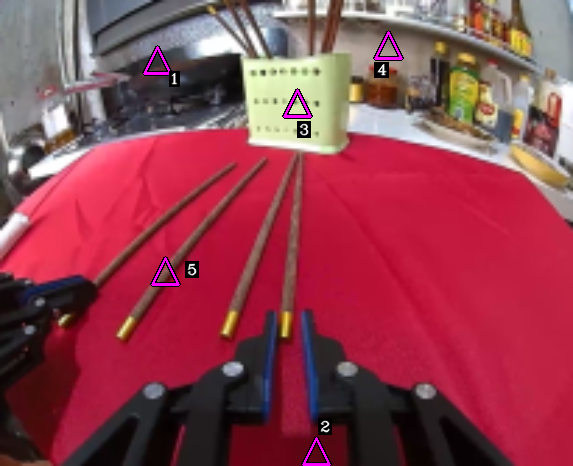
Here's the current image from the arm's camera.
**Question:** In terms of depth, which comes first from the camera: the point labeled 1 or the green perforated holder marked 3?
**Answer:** The green perforated holder marked 3

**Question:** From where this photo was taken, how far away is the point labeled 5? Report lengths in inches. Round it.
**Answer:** 6in

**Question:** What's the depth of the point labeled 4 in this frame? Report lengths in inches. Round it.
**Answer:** 23in

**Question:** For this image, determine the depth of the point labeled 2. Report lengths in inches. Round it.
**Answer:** 3in

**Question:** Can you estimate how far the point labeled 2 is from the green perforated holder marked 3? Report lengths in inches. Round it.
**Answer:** 13in

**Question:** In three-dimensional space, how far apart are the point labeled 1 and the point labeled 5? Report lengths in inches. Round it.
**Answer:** 41in

